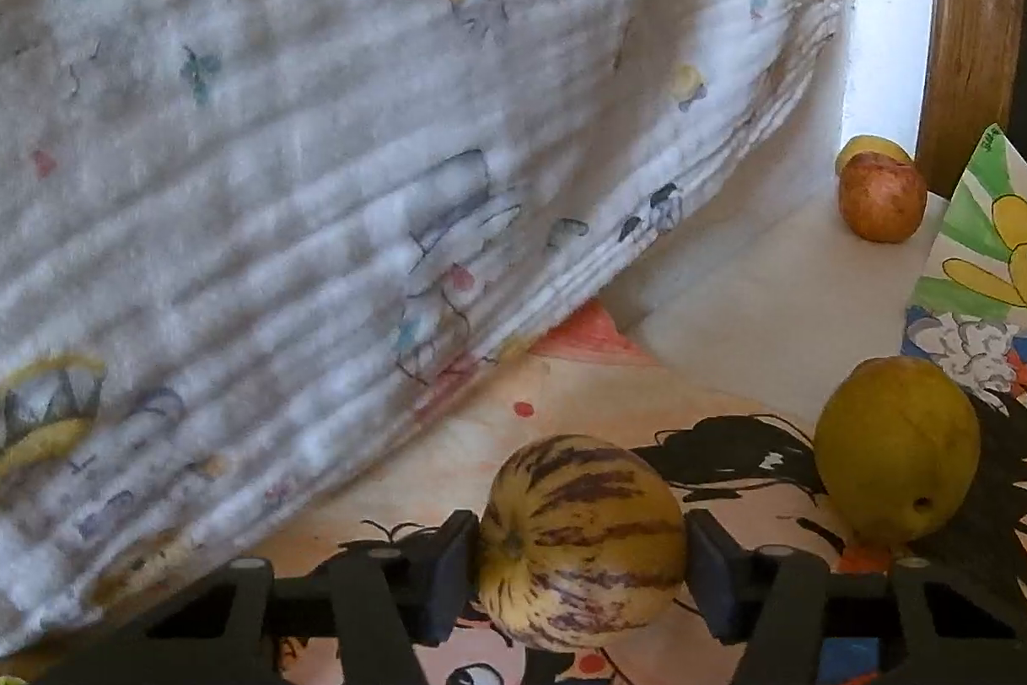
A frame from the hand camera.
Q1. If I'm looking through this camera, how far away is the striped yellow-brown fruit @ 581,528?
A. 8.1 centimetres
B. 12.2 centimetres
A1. B

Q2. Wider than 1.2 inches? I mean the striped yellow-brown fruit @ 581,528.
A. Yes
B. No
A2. A

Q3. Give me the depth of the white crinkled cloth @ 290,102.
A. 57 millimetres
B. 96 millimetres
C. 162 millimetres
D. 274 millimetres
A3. B

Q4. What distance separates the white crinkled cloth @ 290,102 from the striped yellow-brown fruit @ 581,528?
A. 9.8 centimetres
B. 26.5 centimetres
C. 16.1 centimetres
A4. A

